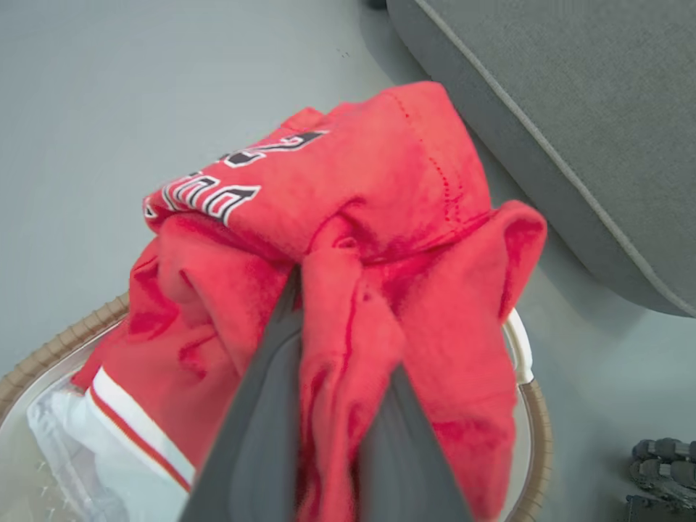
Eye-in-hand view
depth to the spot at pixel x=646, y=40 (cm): 27.4
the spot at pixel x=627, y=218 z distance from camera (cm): 35.6
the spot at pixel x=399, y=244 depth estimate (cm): 10.3
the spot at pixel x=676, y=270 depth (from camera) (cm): 34.9
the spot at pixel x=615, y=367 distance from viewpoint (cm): 46.9
